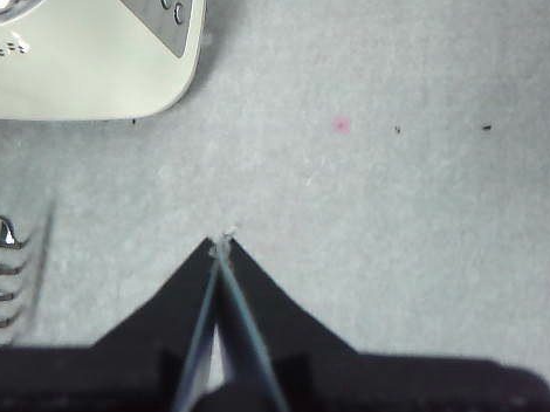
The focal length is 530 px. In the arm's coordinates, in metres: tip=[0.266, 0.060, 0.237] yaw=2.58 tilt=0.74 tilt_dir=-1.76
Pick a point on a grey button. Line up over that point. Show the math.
Grey button: at (178, 7)
Going straight down, the gripper lands at: (334, 290)
Gap right in the image ≈ -0.082 m
Gap up in the image ≈ 0.173 m
Image right, in the arm's axes = (cos(yaw), sin(yaw)) = (cos(2.58), sin(2.58)) = (-0.846, 0.533)
Image up, in the arm's axes = (-sin(yaw), cos(yaw)) = (-0.533, -0.846)
Move = gap right * image right + gap up * image up = -0.082 * (-0.846, 0.533) + 0.173 * (-0.533, -0.846) = (-0.023, -0.190) m
New position = tip + move = (0.266, 0.060) + (-0.023, -0.190) = (0.243, -0.130) m
Length of the move = sqrt((-0.023)^2 + (-0.190)^2) = 0.191 m
Lined up already (within 0.02 m)? 0.191 >= 0.02, so no
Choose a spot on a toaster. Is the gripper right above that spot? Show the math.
Toaster: at (67, 13)
Going straight down, the gripper lands at: (334, 290)
Gap right in the image ≈ -0.101 m
Gap up in the image ≈ 0.121 m
Image right, in the arm's axes = (cos(yaw), sin(yaw)) = (cos(2.58), sin(2.58)) = (-0.846, 0.533)
Image up, in the arm's axes = (-sin(yaw), cos(yaw)) = (-0.533, -0.846)
Move = gap right * image right + gap up * image up = -0.101 * (-0.846, 0.533) + 0.121 * (-0.533, -0.846) = (0.021, -0.156) m
New position = tip + move = (0.266, 0.060) + (0.021, -0.156) = (0.287, -0.096) m
Length of the move = sqrt(0.021^2 + (-0.156)^2) = 0.157 m
Lined up (within 0.02 m)? 0.157 >= 0.02, so no
